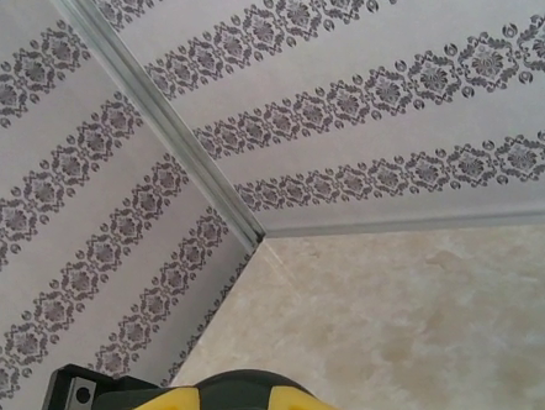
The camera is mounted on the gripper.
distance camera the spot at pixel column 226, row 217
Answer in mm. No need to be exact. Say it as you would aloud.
Nine hundred fifty-four millimetres.

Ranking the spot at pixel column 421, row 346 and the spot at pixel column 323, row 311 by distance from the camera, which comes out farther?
The spot at pixel column 323, row 311.

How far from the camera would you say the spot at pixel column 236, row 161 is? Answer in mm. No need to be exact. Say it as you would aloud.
Eight hundred seventy-five millimetres.

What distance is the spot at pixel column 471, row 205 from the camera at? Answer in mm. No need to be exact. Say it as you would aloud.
Six hundred ninety-two millimetres.

